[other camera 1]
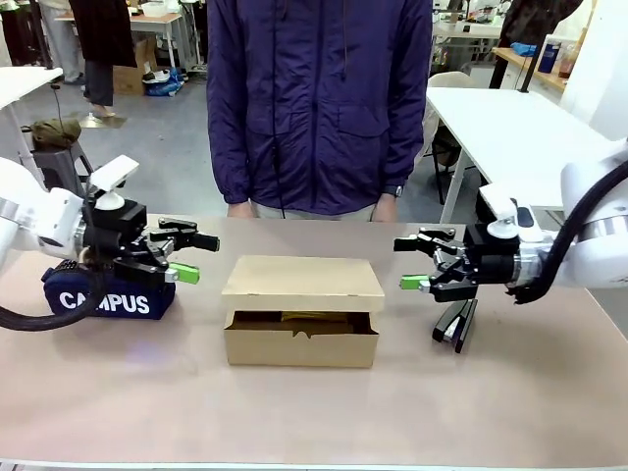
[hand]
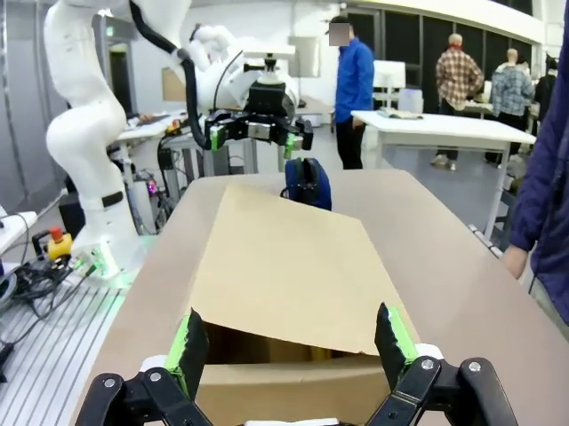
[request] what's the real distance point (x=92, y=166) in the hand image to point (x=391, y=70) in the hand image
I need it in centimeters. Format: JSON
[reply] {"estimate_cm": 469.5}
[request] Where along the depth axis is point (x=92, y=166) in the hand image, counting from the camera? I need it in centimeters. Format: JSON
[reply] {"estimate_cm": 56.1}
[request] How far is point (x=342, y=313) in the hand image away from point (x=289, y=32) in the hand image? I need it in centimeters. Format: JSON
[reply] {"estimate_cm": 605.7}
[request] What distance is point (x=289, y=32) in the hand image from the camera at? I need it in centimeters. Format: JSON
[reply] {"estimate_cm": 519.1}
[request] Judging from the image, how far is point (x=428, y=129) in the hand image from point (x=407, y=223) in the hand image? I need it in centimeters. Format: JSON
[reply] {"estimate_cm": 111.8}
